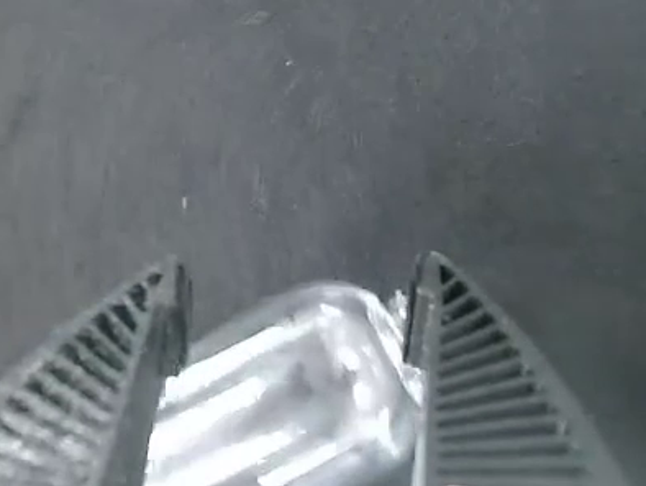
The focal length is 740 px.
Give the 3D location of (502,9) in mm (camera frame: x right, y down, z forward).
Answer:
(43, -57, 182)

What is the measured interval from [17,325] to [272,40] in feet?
0.339

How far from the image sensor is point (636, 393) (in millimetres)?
170

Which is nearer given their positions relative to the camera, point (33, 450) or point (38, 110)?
point (33, 450)

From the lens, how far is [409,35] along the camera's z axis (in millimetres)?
185

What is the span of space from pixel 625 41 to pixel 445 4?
0.042 metres

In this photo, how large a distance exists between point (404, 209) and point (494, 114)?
31 millimetres

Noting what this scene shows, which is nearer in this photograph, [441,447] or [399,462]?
[441,447]

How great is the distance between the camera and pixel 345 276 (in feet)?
0.600

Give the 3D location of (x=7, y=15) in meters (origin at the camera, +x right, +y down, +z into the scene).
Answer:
(-0.094, -0.068, 0.211)

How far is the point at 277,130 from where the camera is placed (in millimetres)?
189

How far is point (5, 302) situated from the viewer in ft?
0.650

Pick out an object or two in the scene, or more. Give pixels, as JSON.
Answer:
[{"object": "clear bottle", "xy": [274, 419]}]

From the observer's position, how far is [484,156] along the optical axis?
18.0 centimetres

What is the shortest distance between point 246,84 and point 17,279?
8.3 centimetres

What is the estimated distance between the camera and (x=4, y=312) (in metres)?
0.198

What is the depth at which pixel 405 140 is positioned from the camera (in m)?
0.183

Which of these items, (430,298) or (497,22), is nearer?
(430,298)
